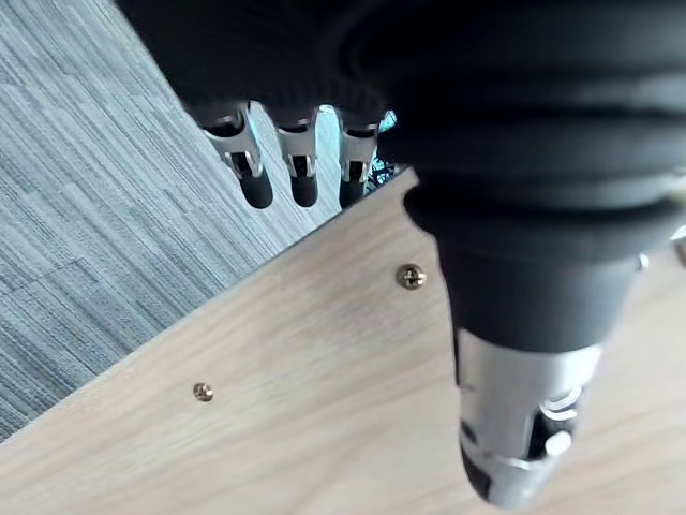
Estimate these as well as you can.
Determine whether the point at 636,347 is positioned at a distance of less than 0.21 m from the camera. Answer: yep
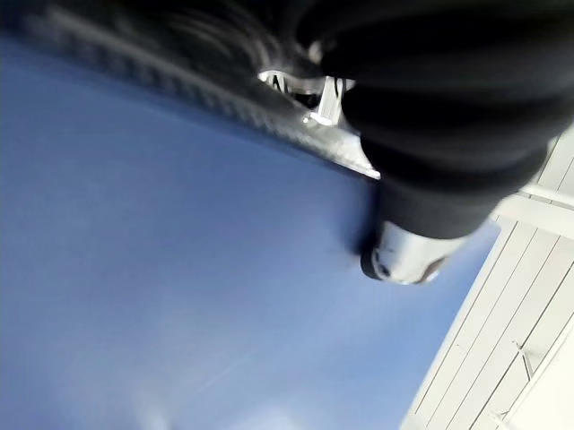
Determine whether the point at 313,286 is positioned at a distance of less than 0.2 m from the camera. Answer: yep
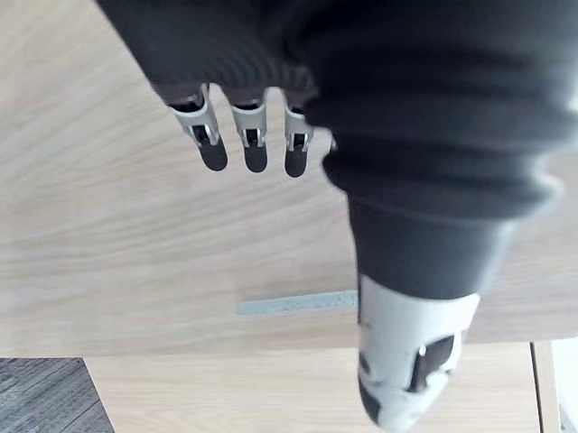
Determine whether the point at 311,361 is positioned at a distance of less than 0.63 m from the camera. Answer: yep
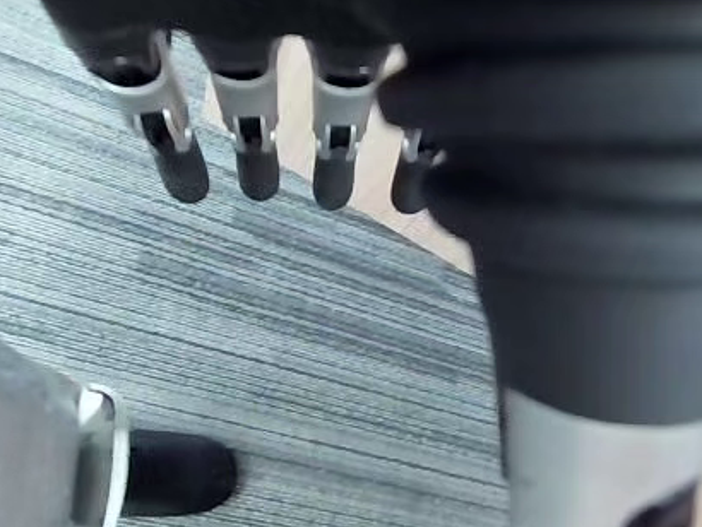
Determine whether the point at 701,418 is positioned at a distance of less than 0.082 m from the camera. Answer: yep
